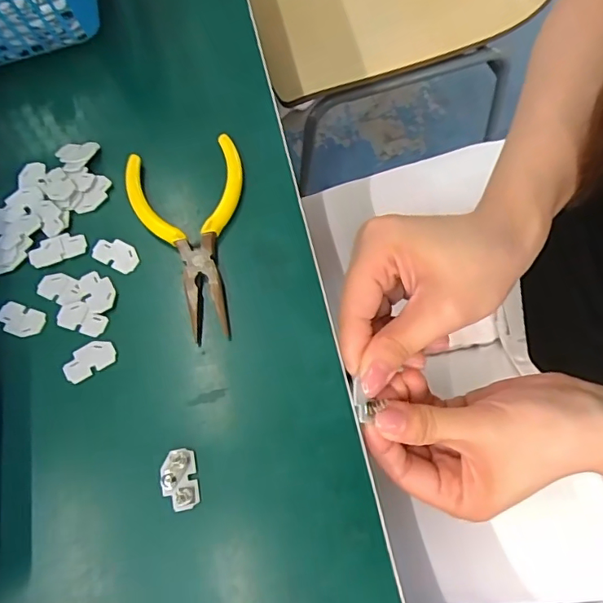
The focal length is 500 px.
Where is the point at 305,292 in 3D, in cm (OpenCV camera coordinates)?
(0.2, -0.5, 26.3)

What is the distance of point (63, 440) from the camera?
0.24 metres

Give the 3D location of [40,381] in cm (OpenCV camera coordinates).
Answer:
(-13.4, 4.1, 25.4)

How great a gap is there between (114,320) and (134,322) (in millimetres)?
11

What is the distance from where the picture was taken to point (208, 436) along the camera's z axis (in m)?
0.24

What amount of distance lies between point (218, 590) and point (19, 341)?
16.1 cm

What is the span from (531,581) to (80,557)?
348mm

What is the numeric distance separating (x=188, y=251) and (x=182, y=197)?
4.1 cm

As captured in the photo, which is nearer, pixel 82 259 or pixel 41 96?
pixel 82 259

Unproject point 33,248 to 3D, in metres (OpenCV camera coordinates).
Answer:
(-0.152, -0.030, 0.281)

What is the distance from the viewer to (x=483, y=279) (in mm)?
237

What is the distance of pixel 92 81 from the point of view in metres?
0.37

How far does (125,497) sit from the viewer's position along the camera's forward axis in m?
0.23

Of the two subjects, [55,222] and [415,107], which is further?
[415,107]

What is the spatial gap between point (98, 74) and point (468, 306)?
323mm

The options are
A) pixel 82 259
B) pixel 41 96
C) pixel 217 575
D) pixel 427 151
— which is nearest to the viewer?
pixel 217 575

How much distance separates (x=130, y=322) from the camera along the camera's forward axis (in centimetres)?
26.2

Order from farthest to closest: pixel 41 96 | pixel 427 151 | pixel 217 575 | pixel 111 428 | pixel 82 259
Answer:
pixel 427 151 > pixel 41 96 > pixel 82 259 > pixel 111 428 > pixel 217 575

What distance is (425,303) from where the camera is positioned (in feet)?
0.78

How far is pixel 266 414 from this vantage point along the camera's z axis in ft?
0.80

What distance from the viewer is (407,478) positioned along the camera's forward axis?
252 mm

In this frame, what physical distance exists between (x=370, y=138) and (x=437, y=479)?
109.6 cm

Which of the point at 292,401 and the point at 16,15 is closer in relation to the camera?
the point at 292,401
